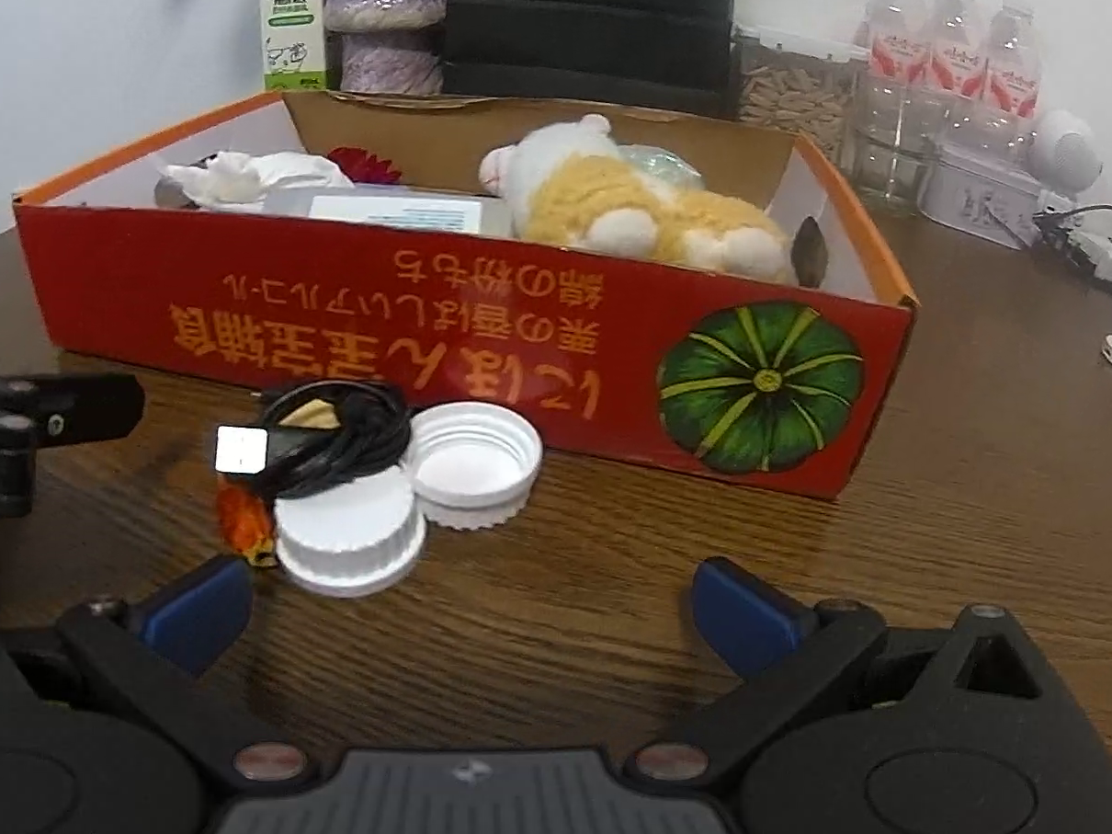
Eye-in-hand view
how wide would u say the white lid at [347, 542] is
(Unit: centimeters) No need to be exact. Around 4 centimeters, I'd say.
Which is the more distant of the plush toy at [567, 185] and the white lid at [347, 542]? The plush toy is further.
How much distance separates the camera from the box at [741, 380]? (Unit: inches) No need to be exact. It's about 7 inches away.
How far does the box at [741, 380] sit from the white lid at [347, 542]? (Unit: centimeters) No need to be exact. About 12 centimeters, straight-line.
